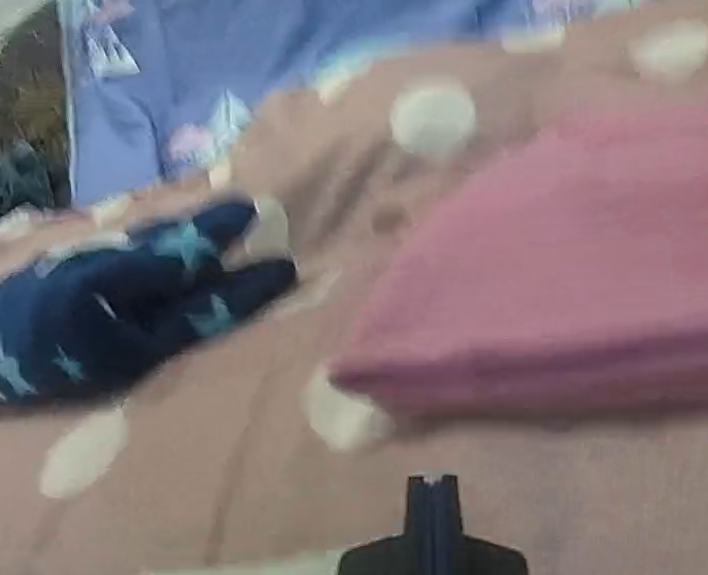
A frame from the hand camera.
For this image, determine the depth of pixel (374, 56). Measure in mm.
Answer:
Roughly 627mm from the viewpoint.
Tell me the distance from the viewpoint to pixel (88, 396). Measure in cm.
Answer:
Roughly 39.4cm from the viewpoint.
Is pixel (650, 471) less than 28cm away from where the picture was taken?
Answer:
yes
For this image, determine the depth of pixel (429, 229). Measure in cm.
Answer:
Looks like 28.3cm.
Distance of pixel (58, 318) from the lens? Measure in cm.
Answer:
Estimated at 37.9cm.
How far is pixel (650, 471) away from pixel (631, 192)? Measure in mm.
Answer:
About 119mm, straight-line.
